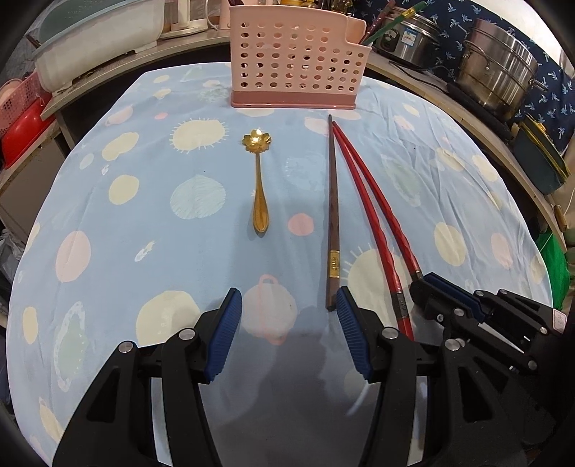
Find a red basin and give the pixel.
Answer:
(25,132)

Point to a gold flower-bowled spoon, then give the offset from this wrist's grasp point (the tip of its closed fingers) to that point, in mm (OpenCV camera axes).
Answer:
(259, 187), offset (-23, -73, 48)

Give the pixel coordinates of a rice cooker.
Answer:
[410, 39]

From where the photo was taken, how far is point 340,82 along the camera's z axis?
246 mm

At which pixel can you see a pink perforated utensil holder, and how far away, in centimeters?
(295, 60), 21.1 centimeters

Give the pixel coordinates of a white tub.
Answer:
(96, 39)

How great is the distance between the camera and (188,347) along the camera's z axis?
68 millimetres

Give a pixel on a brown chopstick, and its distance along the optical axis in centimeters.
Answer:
(332, 200), 17.5 centimeters

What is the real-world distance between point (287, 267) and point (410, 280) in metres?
0.09

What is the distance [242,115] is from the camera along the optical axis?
24.0cm

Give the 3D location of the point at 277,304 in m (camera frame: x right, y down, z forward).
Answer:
(-0.006, 0.043, 0.129)

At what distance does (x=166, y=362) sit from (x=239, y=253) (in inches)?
3.66

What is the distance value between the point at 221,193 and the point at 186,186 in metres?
0.03

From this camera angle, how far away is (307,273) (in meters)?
0.14

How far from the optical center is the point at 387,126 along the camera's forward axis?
26.8 centimetres

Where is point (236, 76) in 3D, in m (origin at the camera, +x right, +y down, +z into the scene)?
(-0.065, -0.199, 0.223)

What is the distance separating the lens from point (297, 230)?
0.522 ft

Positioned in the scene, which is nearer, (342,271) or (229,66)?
(342,271)

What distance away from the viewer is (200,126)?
0.727 feet

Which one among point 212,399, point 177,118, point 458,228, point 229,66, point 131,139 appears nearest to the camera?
point 212,399

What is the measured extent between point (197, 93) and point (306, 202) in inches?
10.61

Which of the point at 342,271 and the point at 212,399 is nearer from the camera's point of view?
the point at 212,399

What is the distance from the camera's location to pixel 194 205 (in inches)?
6.40
